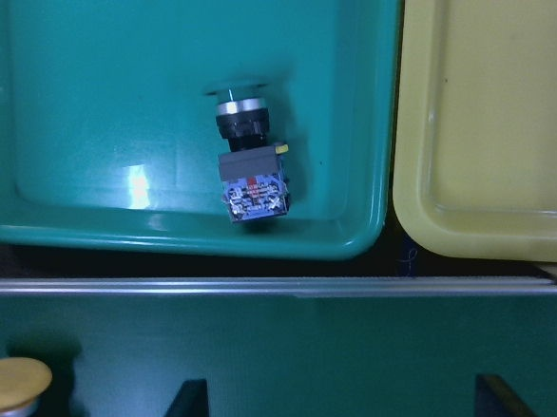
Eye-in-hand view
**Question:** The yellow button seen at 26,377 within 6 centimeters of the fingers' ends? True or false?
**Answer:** False.

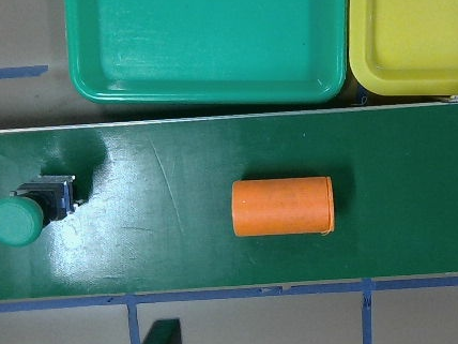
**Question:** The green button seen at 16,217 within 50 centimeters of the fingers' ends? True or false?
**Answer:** True.

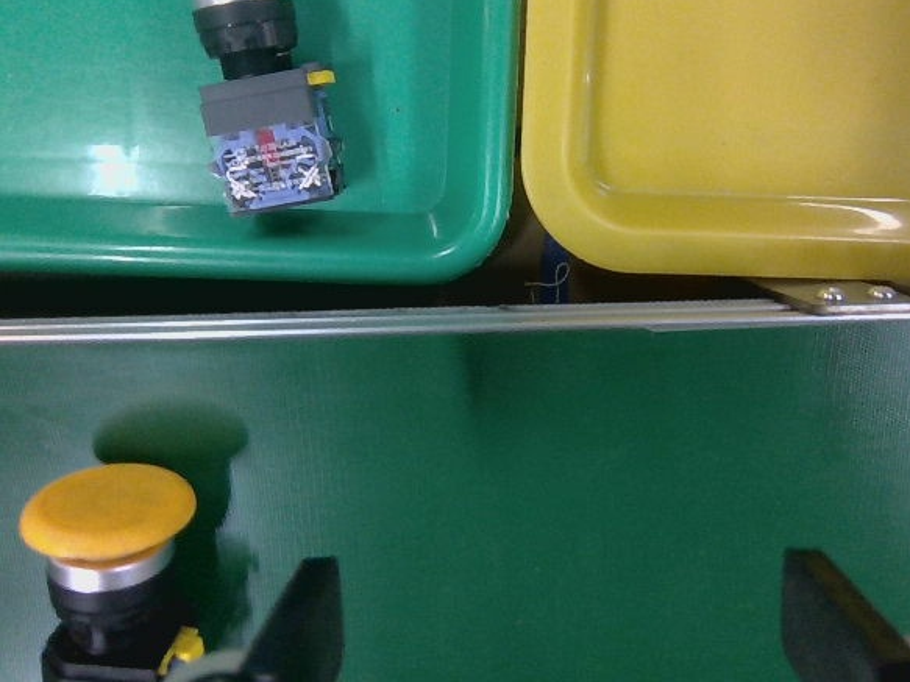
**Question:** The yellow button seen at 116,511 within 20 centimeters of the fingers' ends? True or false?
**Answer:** True.

